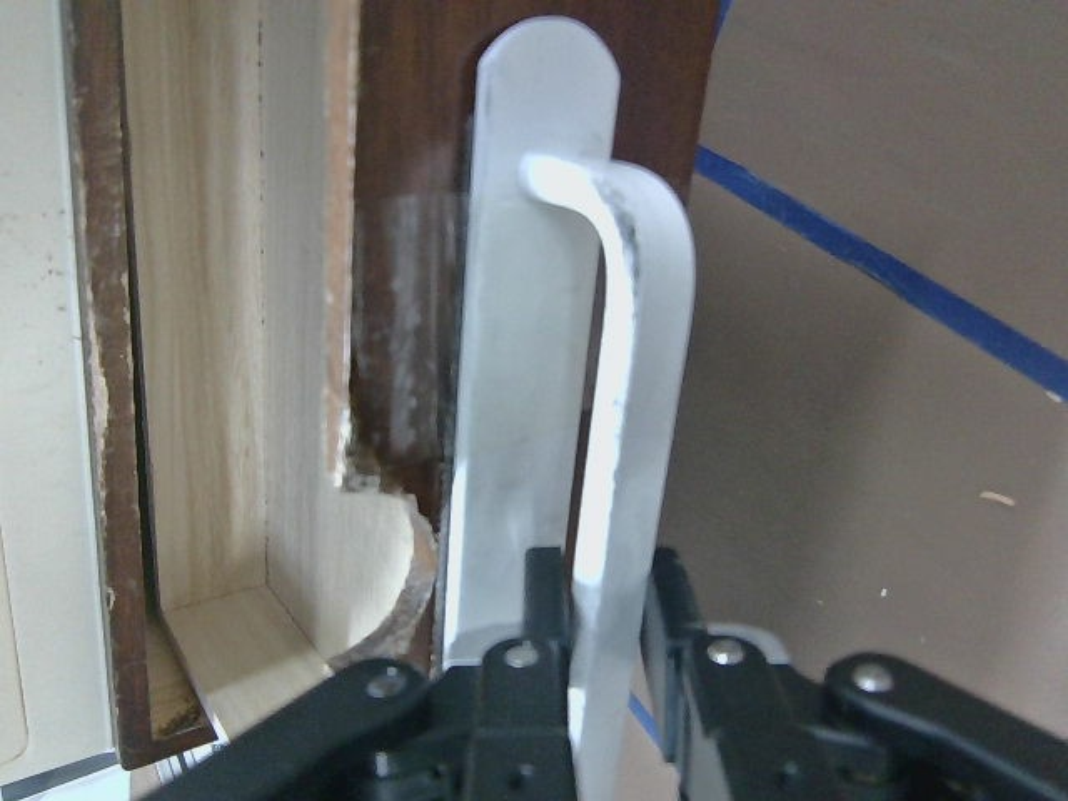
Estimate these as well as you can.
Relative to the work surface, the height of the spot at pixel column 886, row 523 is 0.0 in.
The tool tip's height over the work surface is 5.7 in.
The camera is 9.7 in above the work surface.
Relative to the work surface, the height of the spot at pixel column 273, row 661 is 5.9 in.
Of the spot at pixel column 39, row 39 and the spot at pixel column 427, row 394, the spot at pixel column 39, row 39 is higher.
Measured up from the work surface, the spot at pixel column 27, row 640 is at 9.2 in.
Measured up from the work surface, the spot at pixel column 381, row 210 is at 7.5 in.
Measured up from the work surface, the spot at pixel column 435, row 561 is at 6.9 in.
